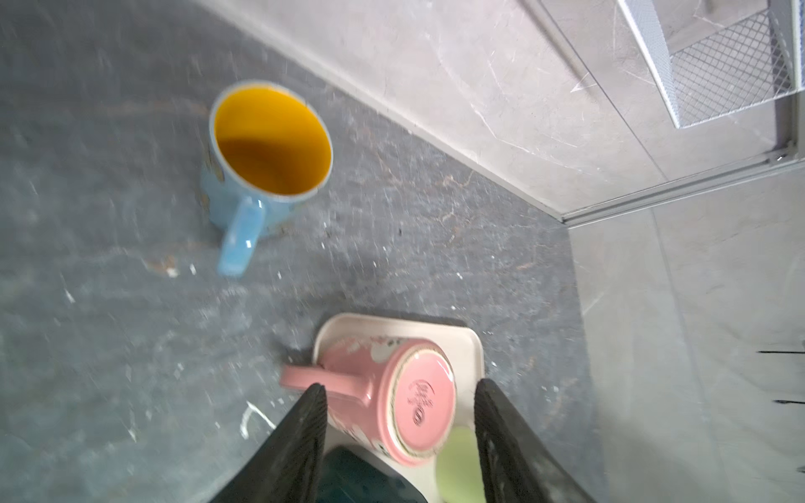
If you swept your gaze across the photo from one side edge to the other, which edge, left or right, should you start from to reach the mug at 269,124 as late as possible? right
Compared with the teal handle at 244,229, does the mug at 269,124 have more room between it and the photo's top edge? no
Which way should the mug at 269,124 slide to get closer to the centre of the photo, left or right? right
